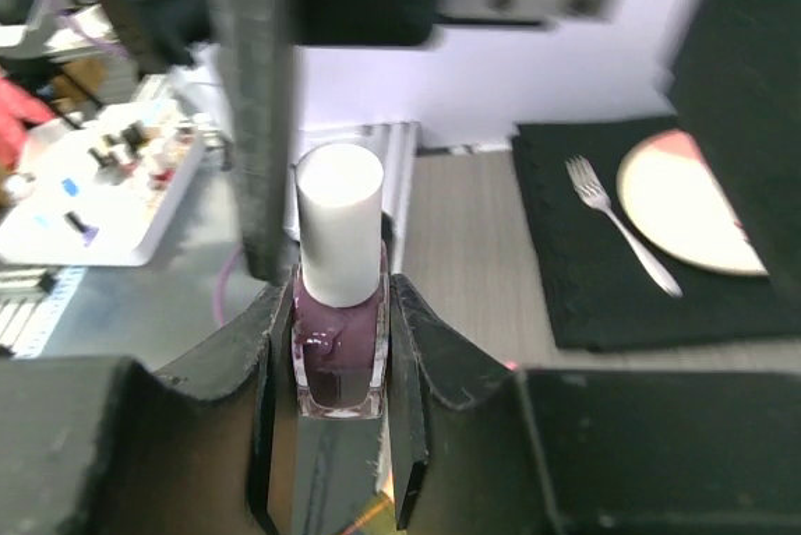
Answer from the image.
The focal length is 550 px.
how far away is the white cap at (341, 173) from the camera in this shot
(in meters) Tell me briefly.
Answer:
That's 0.098 m.
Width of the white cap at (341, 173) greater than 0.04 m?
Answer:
No.
